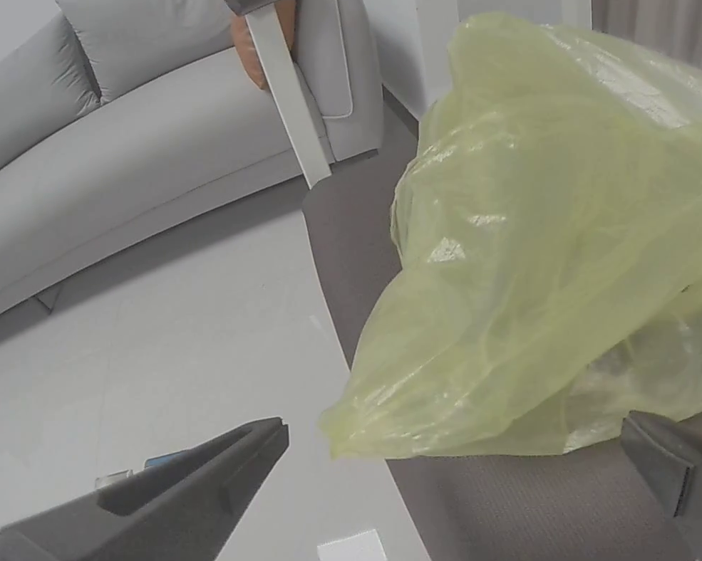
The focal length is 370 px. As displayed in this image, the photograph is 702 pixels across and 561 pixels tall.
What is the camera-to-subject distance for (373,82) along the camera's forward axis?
2.751 feet

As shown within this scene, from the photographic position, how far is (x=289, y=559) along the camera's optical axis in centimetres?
52.7

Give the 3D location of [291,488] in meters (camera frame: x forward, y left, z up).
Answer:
(0.604, 0.114, -0.352)

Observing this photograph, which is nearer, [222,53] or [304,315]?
[304,315]

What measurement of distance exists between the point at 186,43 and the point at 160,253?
66.4cm

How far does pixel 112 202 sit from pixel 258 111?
1.469 feet

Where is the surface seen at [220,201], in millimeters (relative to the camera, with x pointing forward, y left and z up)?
(1002, 362, 207)

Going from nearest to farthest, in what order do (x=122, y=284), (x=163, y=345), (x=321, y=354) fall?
(x=321, y=354) → (x=163, y=345) → (x=122, y=284)

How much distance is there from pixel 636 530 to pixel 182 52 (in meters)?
1.409

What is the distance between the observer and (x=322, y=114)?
33.95 inches

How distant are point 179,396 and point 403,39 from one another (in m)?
1.089

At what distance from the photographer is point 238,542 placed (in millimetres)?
566

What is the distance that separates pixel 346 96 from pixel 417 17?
283 millimetres

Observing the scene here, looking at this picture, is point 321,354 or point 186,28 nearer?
point 321,354

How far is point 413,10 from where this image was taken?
0.774m

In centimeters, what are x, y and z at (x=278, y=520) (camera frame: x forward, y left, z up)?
(57.3, 13.6, -39.7)

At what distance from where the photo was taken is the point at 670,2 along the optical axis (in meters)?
0.898

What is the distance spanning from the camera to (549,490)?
13.5 centimetres

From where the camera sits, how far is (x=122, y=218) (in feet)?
3.067

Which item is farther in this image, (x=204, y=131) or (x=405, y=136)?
(x=405, y=136)

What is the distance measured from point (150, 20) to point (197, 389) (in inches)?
42.58

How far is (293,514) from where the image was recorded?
0.573 meters

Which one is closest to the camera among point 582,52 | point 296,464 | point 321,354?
point 582,52
